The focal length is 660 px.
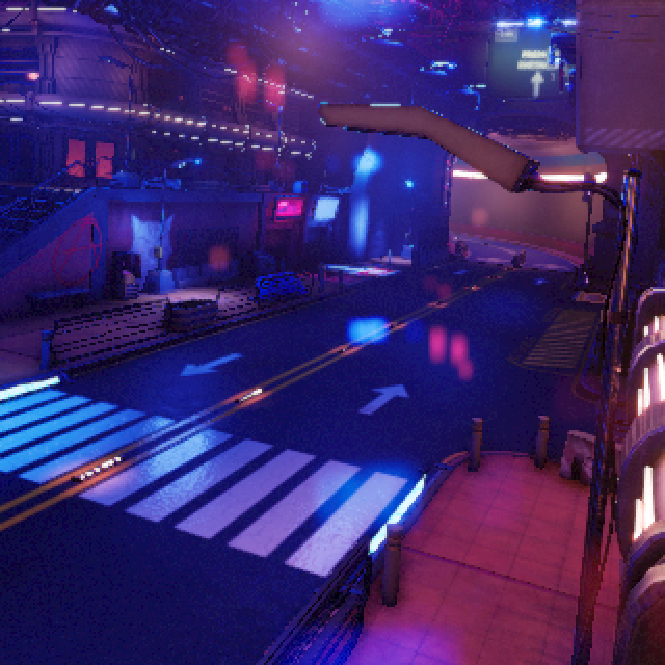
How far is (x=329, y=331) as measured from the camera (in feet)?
86.3

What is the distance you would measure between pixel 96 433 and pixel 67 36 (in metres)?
26.4

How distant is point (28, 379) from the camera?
17.9 meters

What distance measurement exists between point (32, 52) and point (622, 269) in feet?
128

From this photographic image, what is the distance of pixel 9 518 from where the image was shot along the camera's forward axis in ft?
38.4

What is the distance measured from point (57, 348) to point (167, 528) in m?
11.2

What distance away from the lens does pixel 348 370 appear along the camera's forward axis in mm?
21157

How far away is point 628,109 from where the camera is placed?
728 inches

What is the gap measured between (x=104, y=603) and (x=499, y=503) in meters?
6.81

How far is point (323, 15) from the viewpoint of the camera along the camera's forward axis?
1015 inches

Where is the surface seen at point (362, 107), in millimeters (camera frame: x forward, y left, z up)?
(3873, -188, 1384)

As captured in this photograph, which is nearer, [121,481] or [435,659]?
[435,659]

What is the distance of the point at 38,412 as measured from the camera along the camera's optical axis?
16.3 m

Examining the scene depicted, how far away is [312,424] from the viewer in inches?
650

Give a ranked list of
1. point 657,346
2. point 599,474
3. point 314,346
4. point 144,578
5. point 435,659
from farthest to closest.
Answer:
point 314,346 → point 144,578 → point 435,659 → point 657,346 → point 599,474

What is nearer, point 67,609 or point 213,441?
point 67,609

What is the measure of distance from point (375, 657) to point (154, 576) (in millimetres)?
3523

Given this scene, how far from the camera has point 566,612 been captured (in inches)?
382

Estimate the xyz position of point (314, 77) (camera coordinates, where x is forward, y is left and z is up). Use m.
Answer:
(31.82, 0.85, 12.86)

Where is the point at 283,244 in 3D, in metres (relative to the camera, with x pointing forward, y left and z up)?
(42.85, 3.07, 5.98)

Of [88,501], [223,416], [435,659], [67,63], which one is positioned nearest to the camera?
[435,659]

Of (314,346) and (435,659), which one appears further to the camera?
(314,346)

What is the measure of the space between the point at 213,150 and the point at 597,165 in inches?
1466
